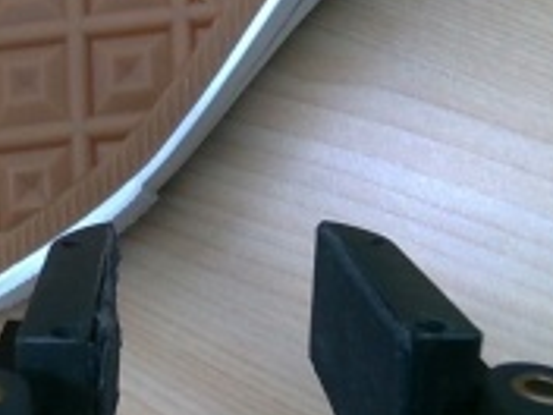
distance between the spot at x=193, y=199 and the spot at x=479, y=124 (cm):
8.5
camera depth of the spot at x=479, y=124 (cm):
21.0
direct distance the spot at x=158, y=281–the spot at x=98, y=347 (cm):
11.6
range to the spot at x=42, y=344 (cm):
7.1
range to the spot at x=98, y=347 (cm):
7.3
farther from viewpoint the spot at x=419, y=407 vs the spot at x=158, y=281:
spot at x=158, y=281
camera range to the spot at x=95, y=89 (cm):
15.1
